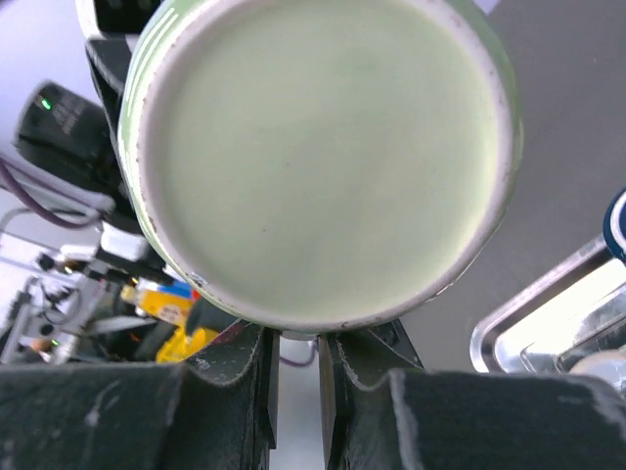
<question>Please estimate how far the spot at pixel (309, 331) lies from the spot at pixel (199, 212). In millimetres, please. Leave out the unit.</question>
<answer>37</answer>
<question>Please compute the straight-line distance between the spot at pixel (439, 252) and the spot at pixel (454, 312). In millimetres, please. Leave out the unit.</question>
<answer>397</answer>
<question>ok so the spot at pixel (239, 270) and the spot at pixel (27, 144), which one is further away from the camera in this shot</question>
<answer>spot at pixel (27, 144)</answer>
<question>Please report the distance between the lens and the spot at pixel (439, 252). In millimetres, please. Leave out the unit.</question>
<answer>80</answer>
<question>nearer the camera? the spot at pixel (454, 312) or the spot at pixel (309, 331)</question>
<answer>spot at pixel (309, 331)</answer>
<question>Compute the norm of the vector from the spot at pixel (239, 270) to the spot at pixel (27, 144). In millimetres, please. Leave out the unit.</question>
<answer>277</answer>
